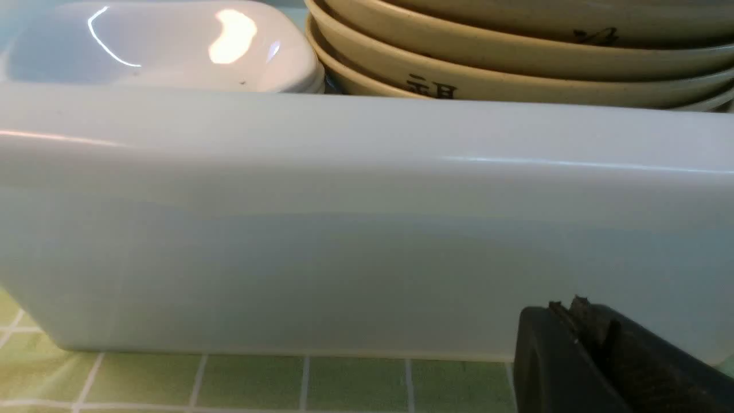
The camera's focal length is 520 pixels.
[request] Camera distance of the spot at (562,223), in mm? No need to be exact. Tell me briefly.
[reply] Estimated at 157 mm.
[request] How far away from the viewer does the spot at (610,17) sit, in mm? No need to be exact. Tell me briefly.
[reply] Roughly 197 mm from the viewpoint.
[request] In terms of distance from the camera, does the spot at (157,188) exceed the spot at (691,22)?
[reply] No
